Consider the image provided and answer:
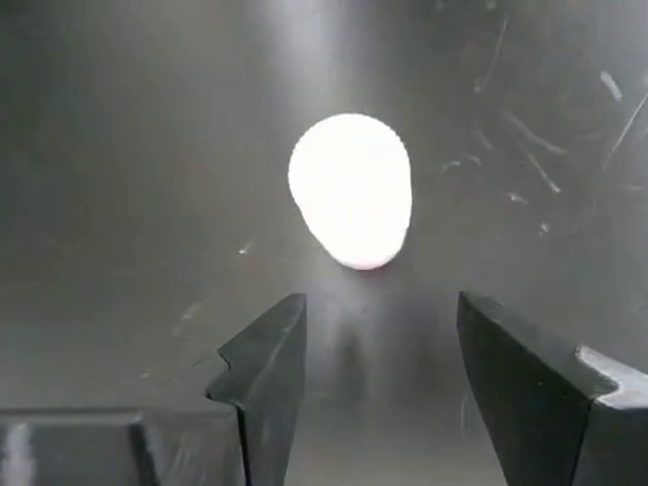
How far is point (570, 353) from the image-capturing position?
0.07m

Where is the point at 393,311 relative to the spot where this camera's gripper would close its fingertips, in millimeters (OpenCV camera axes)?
(10, 9, 60)

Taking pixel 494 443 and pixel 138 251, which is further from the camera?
pixel 138 251

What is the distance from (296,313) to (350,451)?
9.4 cm

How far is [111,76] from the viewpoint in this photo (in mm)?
218

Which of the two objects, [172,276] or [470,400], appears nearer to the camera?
[470,400]

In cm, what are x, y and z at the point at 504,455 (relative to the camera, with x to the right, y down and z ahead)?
(3.5, 4.1, 8.2)

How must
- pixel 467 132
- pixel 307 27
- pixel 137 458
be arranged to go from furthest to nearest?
pixel 307 27, pixel 467 132, pixel 137 458

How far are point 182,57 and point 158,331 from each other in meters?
0.13

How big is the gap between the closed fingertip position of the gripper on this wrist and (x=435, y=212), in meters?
0.08

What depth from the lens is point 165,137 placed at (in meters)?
0.20

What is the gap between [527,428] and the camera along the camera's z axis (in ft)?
0.24

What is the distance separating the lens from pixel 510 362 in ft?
0.25

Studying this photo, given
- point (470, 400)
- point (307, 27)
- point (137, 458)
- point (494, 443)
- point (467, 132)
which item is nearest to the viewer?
point (137, 458)

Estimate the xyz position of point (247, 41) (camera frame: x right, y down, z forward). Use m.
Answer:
(-0.036, -0.095, 0.207)

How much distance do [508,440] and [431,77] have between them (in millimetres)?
152

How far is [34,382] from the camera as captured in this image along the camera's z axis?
19.0 cm

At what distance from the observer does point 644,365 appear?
0.481ft

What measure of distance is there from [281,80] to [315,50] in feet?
0.07

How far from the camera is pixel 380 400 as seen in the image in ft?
0.54

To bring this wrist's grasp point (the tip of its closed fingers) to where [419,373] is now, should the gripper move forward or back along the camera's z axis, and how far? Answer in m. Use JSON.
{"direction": "forward", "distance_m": 0.053}

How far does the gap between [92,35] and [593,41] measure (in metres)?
0.24

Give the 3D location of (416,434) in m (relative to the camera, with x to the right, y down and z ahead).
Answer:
(0.034, 0.070, 0.158)

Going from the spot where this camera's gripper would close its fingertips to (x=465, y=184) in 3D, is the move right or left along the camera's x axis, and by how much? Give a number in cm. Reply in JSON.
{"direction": "right", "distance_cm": 4.0}

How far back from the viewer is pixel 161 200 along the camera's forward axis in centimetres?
19.8

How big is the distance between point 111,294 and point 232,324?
0.186 feet
